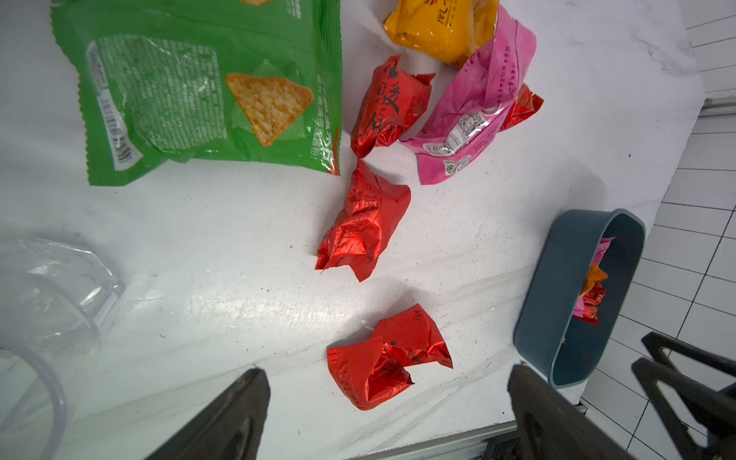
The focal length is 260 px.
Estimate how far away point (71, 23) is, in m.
0.109
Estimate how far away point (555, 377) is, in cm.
38.1
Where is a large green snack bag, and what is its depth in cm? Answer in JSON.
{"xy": [154, 55], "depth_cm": 11.2}
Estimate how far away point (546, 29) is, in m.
0.281
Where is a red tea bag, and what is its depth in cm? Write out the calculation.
Location: (354, 245)
Endpoints: (338, 214), (390, 238)
Apparent span = sqrt((390 - 338)^2 + (238 - 214)^2) = 57 px
Actual span: about 4.4 cm
Distance = focal length * actual span / apparent span = 260 * 4.4 / 57 = 20.1 cm
